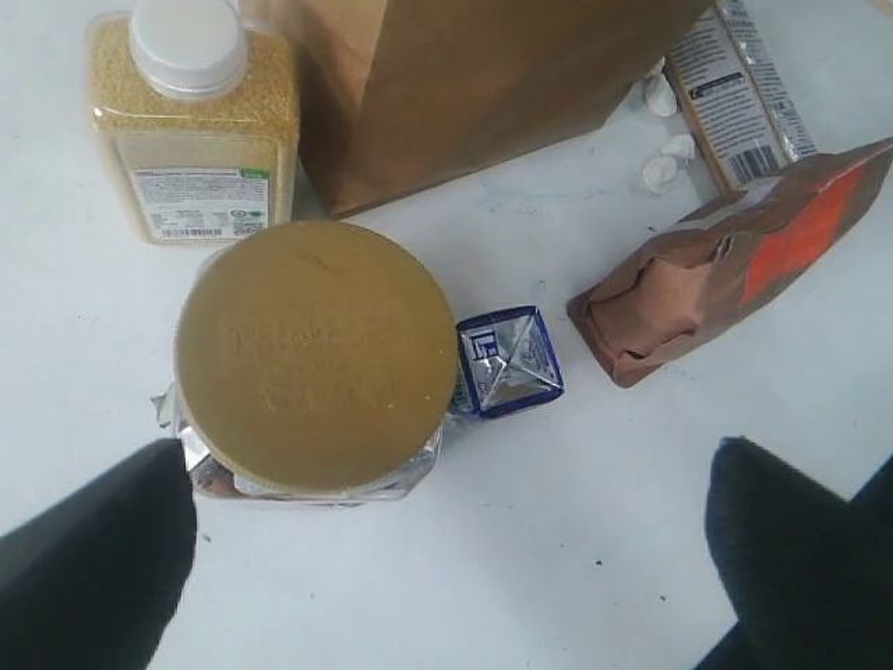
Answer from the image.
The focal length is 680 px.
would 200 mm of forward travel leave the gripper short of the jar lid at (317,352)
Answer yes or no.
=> No
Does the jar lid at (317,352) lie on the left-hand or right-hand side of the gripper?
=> Left
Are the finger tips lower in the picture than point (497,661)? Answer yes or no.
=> No
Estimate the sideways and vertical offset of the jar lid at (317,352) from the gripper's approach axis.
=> Left by 43 mm, down by 21 mm
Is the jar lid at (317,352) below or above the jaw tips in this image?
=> Above
